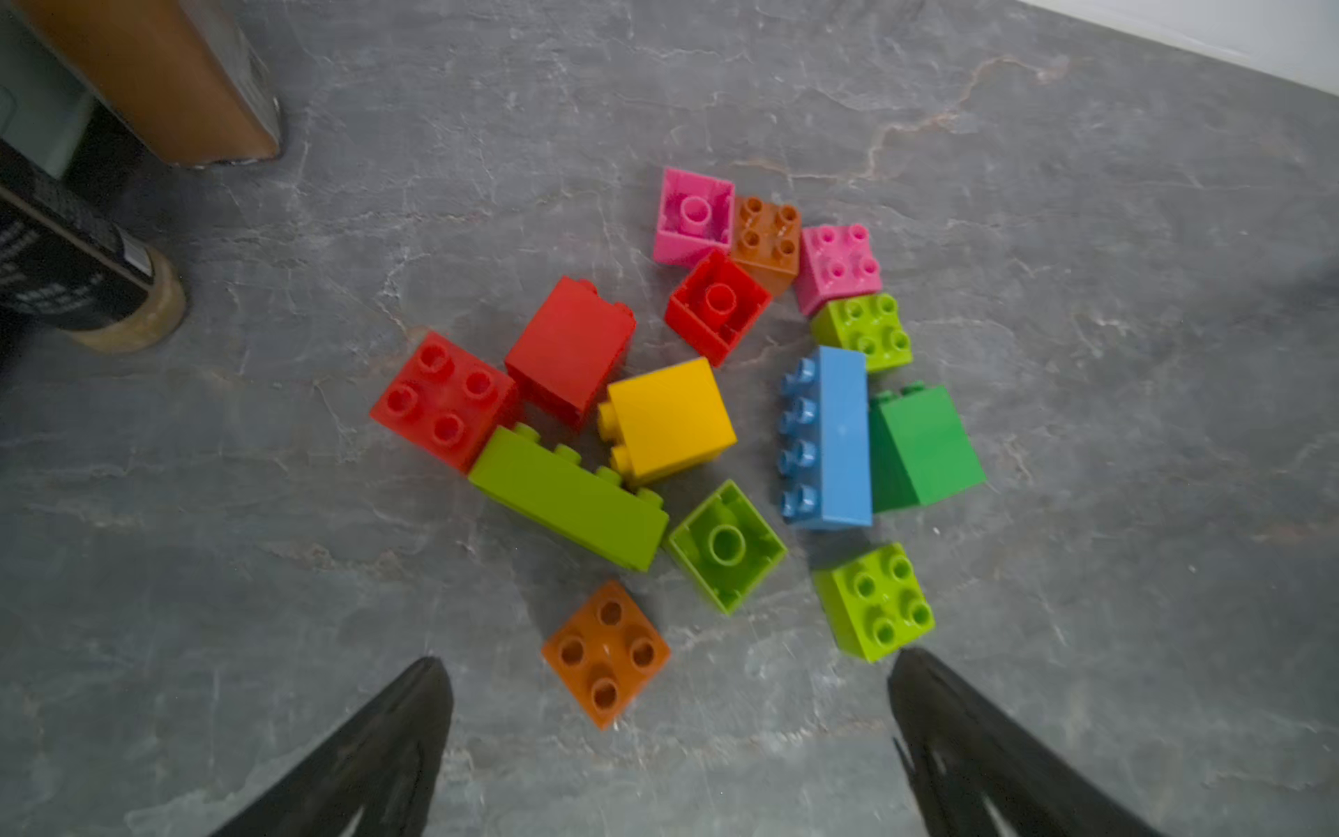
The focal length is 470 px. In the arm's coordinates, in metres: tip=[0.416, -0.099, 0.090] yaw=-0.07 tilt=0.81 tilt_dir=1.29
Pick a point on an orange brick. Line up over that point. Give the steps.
Orange brick: at (607, 652)
Going straight down, the gripper lands at: (624, 647)
Offset right in the picture ≈ -0.006 m
Offset up in the picture ≈ -0.001 m
Picture right, in the arm's axes = (cos(yaw), sin(yaw)) = (cos(-0.07), sin(-0.07)) = (0.998, -0.070)
Picture up, in the arm's axes = (-sin(yaw), cos(yaw)) = (0.070, 0.998)
Move = offset right × picture right + offset up × picture up = -0.006 × (0.998, -0.070) + (-0.001) × (0.070, 0.998) = (-0.006, -0.001) m
New position = tip + move = (0.416, -0.099) + (-0.006, -0.001) = (0.410, -0.100) m
Distance to move = √((-0.006)² + (-0.001)²) = 0.006 m
Already lined up (within 0.02 m)? 0.006 < 0.02, so yes
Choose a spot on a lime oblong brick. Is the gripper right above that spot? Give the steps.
Lime oblong brick: at (872, 597)
Going straight down, the gripper lands at: (624, 647)
Offset right in the picture ≈ 0.088 m
Offset up in the picture ≈ 0.013 m
Picture right, in the arm's axes = (cos(yaw), sin(yaw)) = (cos(-0.07), sin(-0.07)) = (0.998, -0.070)
Picture up, in the arm's axes = (-sin(yaw), cos(yaw)) = (0.070, 0.998)
Move = offset right × picture right + offset up × picture up = 0.088 × (0.998, -0.070) + 0.013 × (0.070, 0.998) = (0.089, 0.007) m
New position = tip + move = (0.416, -0.099) + (0.089, 0.007) = (0.505, -0.092) m
Distance to move = √(0.089² + 0.007²) = 0.089 m
Lined up (within 0.02 m)? 0.089 ≥ 0.02, so no
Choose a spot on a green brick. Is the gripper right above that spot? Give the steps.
Green brick: at (537, 480)
Going straight down, the gripper lands at: (624, 647)
Offset right in the picture ≈ -0.031 m
Offset up in the picture ≈ 0.048 m
Picture right, in the arm's axes = (cos(yaw), sin(yaw)) = (cos(-0.07), sin(-0.07)) = (0.998, -0.070)
Picture up, in the arm's axes = (-sin(yaw), cos(yaw)) = (0.070, 0.998)
Move = offset right × picture right + offset up × picture up = -0.031 × (0.998, -0.070) + 0.048 × (0.070, 0.998) = (-0.028, 0.050) m
New position = tip + move = (0.416, -0.099) + (-0.028, 0.050) = (0.388, -0.049) m
Distance to move = √((-0.028)² + 0.050²) = 0.057 m
Lined up (within 0.02 m)? 0.057 ≥ 0.02, so no
